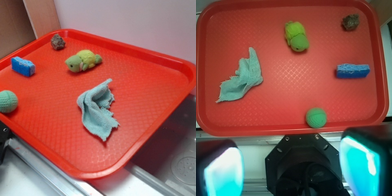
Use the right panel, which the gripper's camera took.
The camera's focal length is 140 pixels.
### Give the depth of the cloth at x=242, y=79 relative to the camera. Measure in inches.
10.4 inches from the camera.

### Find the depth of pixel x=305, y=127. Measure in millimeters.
Roughly 272 millimeters from the viewpoint.

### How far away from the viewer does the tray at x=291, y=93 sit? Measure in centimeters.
The tray at x=291, y=93 sits about 29.0 centimeters away.

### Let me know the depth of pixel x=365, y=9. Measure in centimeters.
I'd estimate 30.2 centimeters.

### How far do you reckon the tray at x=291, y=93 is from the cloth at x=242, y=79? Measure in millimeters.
The distance is about 103 millimeters.

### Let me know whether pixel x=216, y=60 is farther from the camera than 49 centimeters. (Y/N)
N

